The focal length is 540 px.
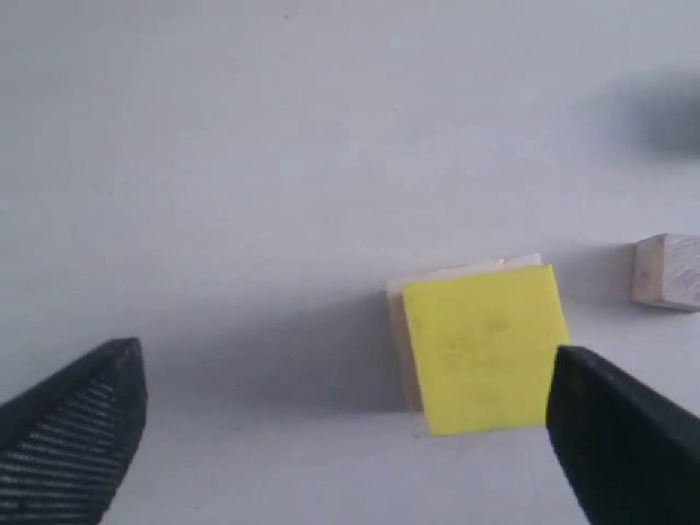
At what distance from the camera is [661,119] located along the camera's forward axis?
353 millimetres

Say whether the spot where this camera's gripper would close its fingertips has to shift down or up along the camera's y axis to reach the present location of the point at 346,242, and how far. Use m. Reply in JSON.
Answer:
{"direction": "up", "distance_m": 0.029}

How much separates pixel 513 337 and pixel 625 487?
0.395ft

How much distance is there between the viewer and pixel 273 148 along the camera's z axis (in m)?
0.378

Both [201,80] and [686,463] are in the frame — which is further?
[201,80]

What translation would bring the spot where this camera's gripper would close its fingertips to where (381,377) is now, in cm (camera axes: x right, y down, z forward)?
(2.0, 5.8, 22.8)

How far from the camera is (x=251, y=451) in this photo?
0.350 metres

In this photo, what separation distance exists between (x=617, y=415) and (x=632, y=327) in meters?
0.276

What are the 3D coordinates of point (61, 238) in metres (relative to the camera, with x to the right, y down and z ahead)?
(-0.202, 0.000, 0.385)

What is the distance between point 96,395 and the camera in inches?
3.86

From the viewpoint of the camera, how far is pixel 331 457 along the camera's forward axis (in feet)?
1.128

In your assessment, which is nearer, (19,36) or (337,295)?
(337,295)

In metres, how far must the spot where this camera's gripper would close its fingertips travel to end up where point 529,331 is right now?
0.115

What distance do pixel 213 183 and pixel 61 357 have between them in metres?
0.158

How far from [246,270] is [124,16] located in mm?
214

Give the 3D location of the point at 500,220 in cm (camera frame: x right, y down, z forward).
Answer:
(10.0, -1.2, 35.4)

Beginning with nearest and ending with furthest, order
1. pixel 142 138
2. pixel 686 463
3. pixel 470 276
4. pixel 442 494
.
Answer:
pixel 686 463 < pixel 470 276 < pixel 442 494 < pixel 142 138

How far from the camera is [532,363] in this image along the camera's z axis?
0.209 metres

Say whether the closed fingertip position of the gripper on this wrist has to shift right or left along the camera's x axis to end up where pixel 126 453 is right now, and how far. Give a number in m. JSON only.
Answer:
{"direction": "left", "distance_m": 0.047}

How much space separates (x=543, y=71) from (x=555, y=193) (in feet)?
0.274

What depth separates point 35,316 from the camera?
1.243 ft

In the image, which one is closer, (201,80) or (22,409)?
(22,409)

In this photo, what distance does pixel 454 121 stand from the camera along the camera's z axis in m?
0.367

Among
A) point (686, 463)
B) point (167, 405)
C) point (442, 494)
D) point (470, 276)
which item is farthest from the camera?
point (167, 405)

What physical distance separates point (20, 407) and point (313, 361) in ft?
0.902

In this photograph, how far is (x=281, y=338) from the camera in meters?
0.358

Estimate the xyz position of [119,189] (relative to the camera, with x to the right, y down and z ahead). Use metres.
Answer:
(-0.162, -0.035, 0.386)
